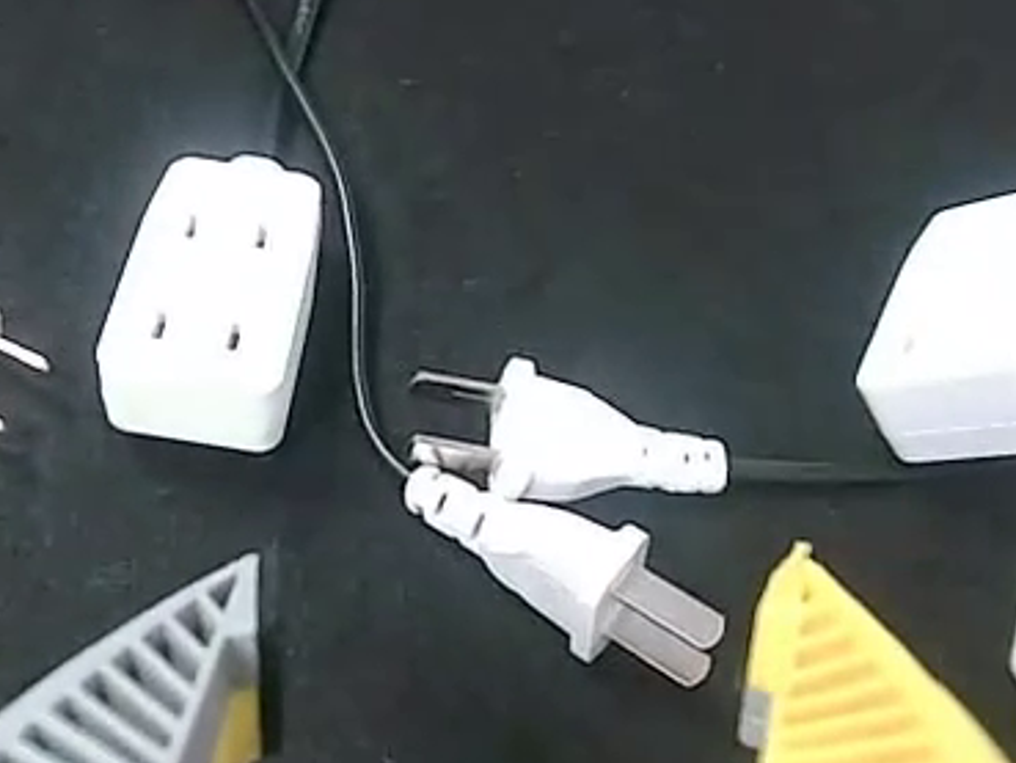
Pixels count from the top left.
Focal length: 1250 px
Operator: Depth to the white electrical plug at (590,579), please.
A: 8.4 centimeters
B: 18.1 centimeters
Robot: B
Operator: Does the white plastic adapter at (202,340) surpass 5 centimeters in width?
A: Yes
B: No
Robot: B
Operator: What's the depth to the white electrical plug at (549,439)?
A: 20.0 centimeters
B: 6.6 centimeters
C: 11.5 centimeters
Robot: A
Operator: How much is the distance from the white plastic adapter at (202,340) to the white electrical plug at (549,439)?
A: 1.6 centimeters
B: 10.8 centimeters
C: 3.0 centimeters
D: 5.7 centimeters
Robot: D
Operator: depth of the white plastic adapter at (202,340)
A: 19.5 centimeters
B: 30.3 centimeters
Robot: A
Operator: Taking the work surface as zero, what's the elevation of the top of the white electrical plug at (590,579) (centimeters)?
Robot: 2.1 centimeters
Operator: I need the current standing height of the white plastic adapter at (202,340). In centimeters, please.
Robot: 2.2 centimeters
